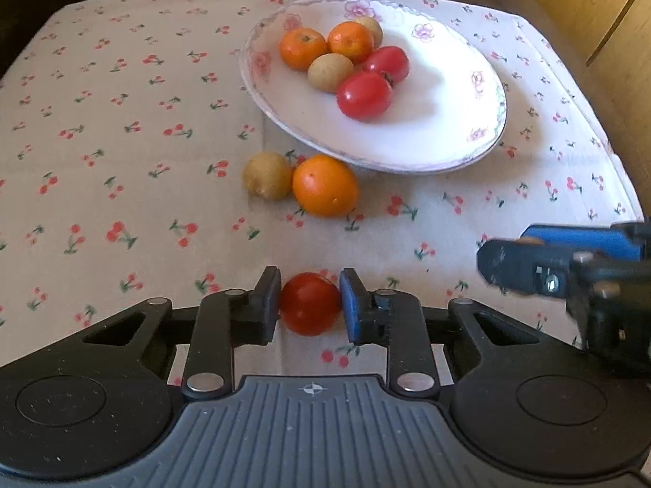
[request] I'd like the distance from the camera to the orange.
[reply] 17.5 cm
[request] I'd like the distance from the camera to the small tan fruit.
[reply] 18.3 cm
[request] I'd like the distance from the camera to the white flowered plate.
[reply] 22.7 cm
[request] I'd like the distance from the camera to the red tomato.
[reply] 13.6 cm
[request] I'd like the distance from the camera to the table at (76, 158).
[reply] 19.3 cm
